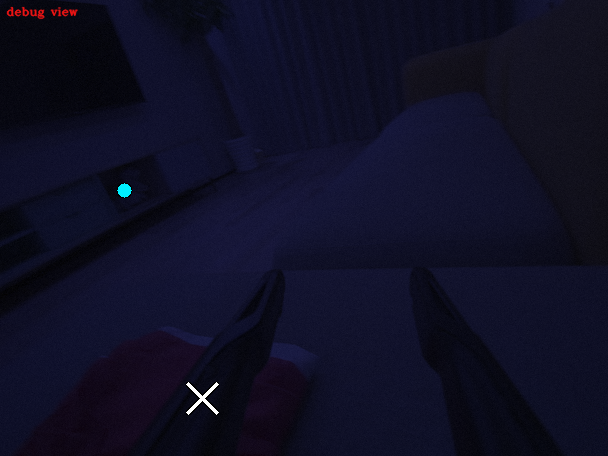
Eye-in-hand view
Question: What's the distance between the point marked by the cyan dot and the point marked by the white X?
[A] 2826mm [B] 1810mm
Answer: [A]

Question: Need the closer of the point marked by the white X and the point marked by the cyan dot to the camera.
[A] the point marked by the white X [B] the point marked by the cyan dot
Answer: [A]

